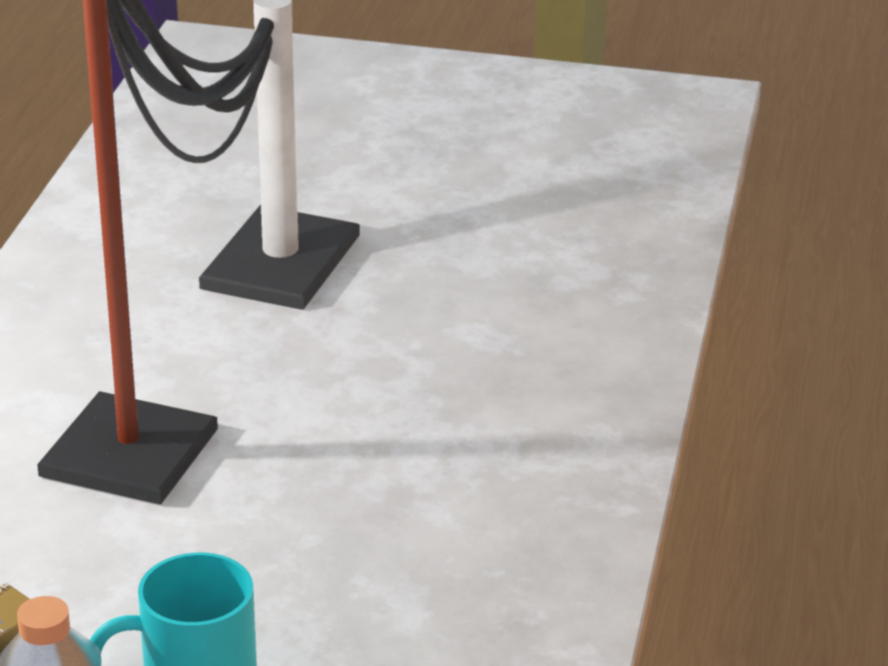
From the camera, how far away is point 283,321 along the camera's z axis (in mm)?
1897

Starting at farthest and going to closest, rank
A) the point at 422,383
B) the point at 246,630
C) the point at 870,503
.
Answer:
the point at 870,503 → the point at 422,383 → the point at 246,630

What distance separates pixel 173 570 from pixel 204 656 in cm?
6.9

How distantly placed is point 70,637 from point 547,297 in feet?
2.14

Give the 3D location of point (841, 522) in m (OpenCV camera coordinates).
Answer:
(0.520, 0.248, 3.079)

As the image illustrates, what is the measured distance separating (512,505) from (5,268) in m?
0.52

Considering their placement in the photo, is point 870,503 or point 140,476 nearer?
point 140,476

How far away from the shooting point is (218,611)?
150.1 centimetres

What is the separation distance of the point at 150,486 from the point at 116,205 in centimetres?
20.8

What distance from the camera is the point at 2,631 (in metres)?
1.42

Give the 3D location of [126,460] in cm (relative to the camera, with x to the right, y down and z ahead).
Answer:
(-23.1, 9.2, 171.1)

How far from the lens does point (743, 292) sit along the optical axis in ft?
11.65

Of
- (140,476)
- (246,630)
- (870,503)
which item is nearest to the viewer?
(246,630)

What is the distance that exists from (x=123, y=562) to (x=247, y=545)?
8.7 cm

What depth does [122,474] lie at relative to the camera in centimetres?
169.6

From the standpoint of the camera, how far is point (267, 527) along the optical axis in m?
1.67

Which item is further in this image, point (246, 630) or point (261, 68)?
point (261, 68)

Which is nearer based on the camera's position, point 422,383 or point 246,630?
point 246,630

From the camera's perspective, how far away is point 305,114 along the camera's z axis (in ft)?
7.21

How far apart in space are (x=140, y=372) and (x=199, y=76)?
1.665 feet

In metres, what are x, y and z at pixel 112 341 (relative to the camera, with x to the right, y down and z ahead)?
(-0.237, 0.006, 1.681)

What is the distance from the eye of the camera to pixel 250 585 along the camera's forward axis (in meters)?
1.45

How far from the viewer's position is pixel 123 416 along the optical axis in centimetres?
171.4
